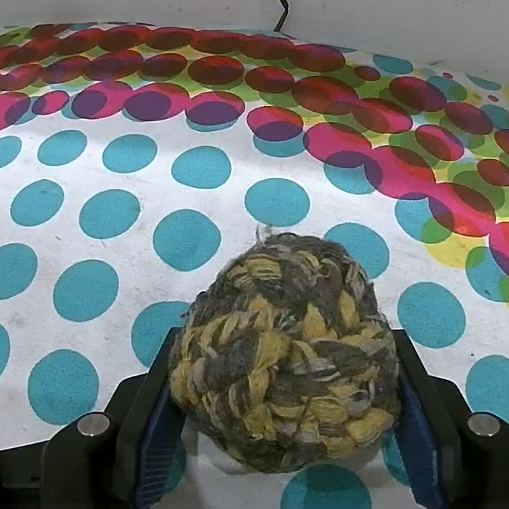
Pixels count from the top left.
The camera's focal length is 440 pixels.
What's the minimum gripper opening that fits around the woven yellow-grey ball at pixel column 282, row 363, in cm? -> 4.7 cm
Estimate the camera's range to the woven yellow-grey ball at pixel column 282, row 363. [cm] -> 7.7 cm
